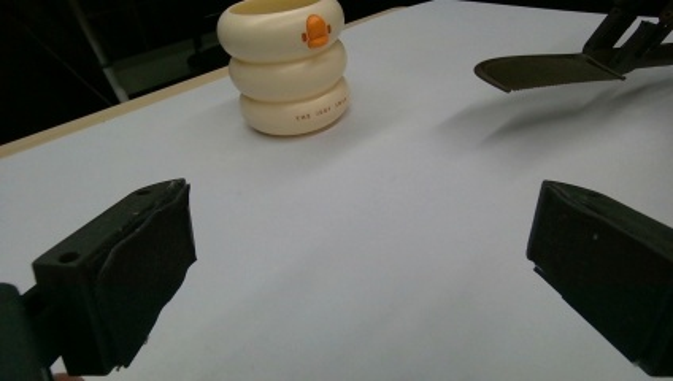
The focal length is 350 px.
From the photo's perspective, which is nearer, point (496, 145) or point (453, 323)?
point (453, 323)

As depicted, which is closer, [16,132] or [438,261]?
[438,261]

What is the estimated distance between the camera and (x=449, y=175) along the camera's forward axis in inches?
9.65

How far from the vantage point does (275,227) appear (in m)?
0.22

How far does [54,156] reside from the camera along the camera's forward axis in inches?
12.62

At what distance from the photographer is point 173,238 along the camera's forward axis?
0.08m

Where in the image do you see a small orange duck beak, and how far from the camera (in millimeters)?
[316, 29], 250 millimeters

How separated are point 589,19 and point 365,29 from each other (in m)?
0.32

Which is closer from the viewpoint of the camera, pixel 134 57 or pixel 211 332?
pixel 211 332

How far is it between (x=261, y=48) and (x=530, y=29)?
41.3cm

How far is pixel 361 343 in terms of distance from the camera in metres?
0.16

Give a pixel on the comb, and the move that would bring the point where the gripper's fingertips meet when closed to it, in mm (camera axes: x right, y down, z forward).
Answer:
(548, 70), offset (148, -92, 144)

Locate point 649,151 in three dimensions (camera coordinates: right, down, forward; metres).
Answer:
(0.225, -0.028, 0.246)

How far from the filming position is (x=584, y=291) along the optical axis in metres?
0.07

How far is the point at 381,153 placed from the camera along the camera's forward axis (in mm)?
275

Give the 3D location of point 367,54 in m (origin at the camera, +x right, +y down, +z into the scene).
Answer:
(0.040, -0.179, 0.452)

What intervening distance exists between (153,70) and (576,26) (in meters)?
1.62

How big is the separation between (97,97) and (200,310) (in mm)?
1744

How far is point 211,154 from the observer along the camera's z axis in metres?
0.30
